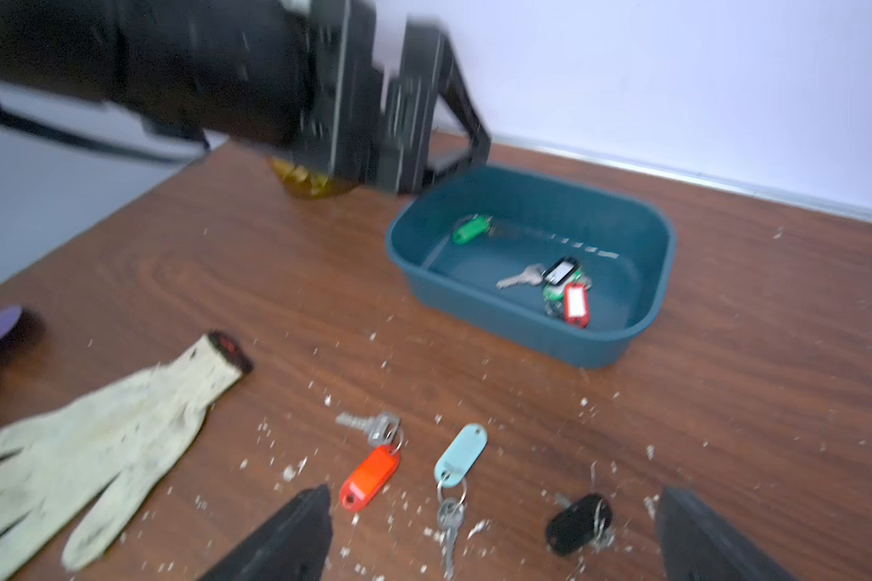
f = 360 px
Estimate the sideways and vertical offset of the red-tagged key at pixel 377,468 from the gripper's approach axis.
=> 7.7 cm left, 13.8 cm down
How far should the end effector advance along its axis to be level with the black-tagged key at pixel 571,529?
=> 9.2 cm
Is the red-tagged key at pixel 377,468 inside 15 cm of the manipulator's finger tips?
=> No
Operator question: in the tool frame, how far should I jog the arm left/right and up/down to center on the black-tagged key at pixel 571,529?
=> 6.3 cm right, 14.7 cm down
